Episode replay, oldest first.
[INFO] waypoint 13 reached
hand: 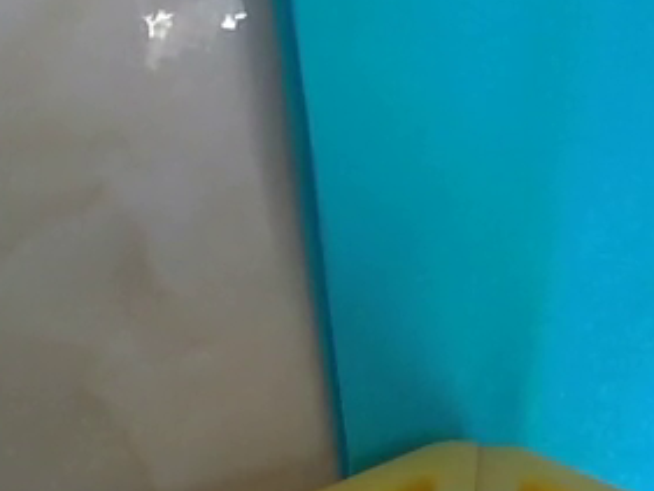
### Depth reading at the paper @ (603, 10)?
9.0 centimeters

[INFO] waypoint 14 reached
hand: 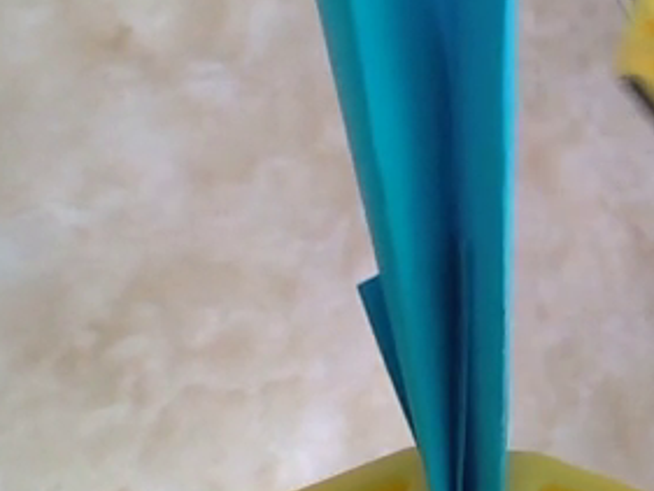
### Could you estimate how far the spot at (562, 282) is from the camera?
44.5 centimeters

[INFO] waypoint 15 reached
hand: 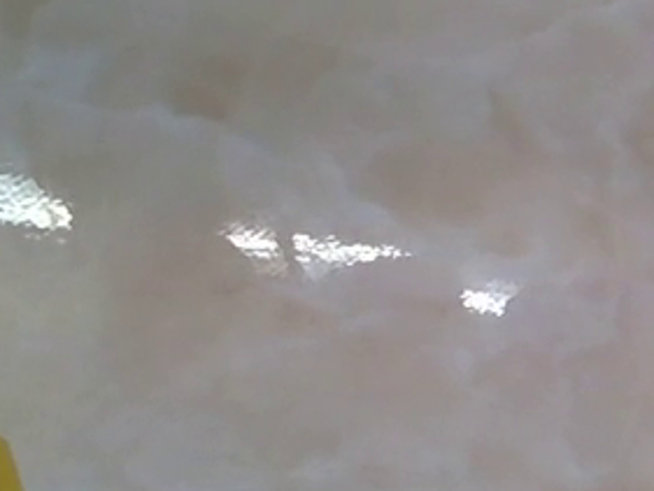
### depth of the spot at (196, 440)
16.2 centimeters

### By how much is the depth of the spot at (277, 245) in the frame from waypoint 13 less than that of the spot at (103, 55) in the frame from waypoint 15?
6.9 centimeters

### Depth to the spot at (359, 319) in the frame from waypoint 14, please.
33.4 centimeters

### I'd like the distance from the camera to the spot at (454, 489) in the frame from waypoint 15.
17.0 centimeters

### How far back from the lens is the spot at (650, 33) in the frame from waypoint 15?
16.9 centimeters

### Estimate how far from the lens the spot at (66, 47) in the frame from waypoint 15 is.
15.2 centimeters

